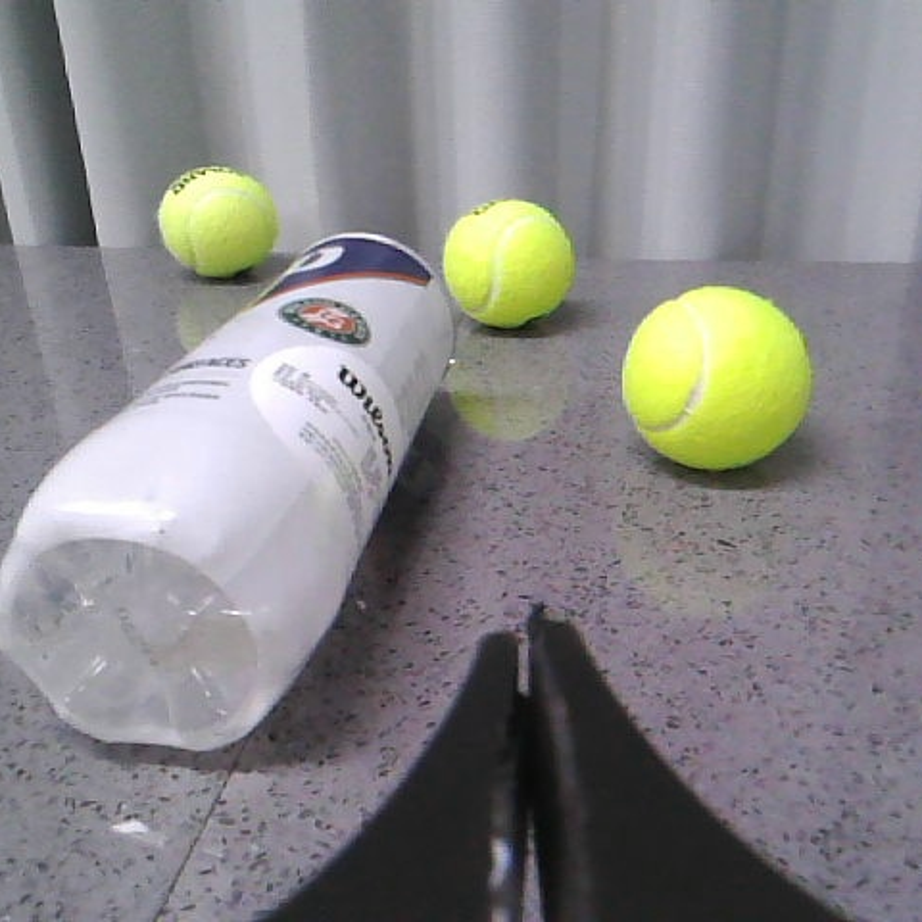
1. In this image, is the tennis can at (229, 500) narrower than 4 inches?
Yes.
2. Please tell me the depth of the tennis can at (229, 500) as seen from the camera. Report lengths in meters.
Roughly 0.205 meters.
